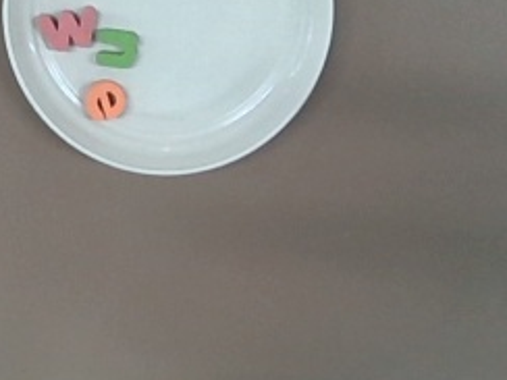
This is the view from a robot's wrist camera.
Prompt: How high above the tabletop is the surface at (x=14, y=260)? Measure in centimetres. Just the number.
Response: 0.0

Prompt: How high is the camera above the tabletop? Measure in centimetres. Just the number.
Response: 50.7

